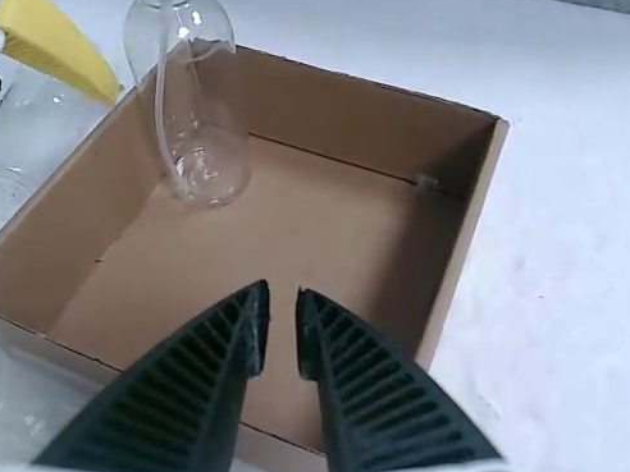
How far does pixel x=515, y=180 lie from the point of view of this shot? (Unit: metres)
0.302 metres.
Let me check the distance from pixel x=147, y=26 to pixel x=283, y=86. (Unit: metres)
0.083 metres.
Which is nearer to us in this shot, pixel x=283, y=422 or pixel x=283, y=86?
Pixel x=283, y=422.
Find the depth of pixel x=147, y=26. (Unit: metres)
0.211 metres.
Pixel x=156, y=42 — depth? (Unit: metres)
0.213 metres.
